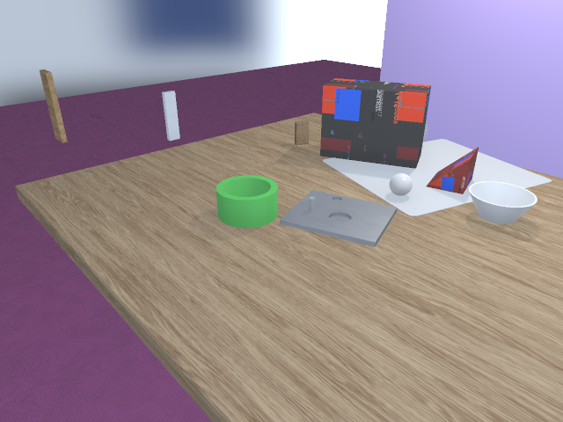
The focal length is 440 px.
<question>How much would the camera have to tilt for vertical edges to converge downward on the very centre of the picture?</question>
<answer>63 deg</answer>
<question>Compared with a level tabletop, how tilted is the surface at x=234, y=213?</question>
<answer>90 deg</answer>
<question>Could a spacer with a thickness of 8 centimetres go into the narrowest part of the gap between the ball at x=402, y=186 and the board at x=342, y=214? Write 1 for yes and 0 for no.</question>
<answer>0</answer>
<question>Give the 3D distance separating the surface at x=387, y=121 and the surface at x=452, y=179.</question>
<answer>18 centimetres</answer>
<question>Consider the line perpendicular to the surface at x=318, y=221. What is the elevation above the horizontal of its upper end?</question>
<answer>90 deg</answer>
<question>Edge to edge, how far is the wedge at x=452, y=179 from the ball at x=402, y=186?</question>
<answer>5 centimetres</answer>
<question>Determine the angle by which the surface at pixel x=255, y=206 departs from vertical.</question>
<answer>0 deg</answer>
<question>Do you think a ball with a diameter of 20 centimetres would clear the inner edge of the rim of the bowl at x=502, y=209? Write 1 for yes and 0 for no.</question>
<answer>0</answer>
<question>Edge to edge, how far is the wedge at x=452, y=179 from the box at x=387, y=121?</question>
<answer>4 centimetres</answer>
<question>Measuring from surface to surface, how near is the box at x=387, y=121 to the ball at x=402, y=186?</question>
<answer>12 centimetres</answer>
